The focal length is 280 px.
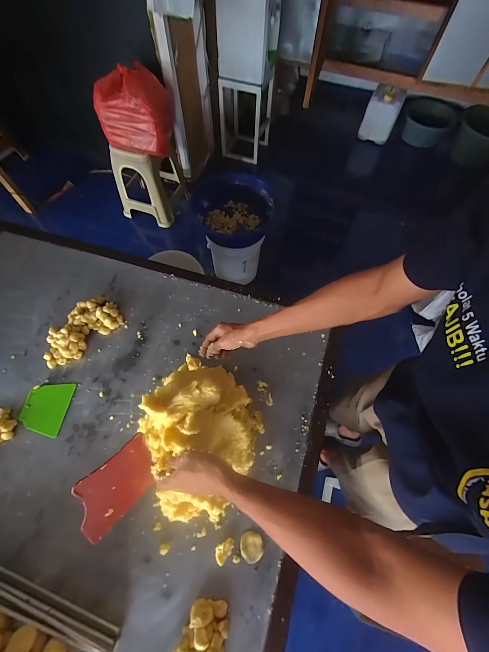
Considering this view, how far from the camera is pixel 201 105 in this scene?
2.08 metres

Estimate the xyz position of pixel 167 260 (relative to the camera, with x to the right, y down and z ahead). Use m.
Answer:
(-0.361, -0.308, 1.307)

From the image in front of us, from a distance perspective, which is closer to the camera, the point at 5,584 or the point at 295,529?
the point at 295,529

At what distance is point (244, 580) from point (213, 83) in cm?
280.0

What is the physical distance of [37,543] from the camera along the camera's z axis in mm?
557

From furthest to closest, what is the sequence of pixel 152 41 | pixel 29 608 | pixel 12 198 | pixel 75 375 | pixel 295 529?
1. pixel 12 198
2. pixel 152 41
3. pixel 75 375
4. pixel 29 608
5. pixel 295 529

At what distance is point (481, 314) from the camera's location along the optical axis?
0.26m

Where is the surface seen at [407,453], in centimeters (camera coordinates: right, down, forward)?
(28.9, 22.8, 49.4)

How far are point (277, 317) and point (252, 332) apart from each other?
0.06 m

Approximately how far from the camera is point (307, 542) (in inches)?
12.31

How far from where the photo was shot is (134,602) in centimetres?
53.1

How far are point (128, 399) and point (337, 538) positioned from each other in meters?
0.56

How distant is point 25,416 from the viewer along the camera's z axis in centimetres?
67.3

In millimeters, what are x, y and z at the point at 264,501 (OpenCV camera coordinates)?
(26, 233, 369)

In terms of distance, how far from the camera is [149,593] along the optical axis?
0.54 m

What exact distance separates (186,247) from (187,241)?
0.05m

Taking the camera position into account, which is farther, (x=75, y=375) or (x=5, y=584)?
(x=75, y=375)

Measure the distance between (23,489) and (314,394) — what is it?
2.276ft

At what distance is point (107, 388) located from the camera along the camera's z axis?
2.332 feet

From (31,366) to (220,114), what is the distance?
8.041 feet

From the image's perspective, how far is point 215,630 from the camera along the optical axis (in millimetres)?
500

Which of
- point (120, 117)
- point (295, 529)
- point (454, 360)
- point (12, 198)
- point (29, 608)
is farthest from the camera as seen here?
point (12, 198)

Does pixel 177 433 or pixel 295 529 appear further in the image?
pixel 177 433
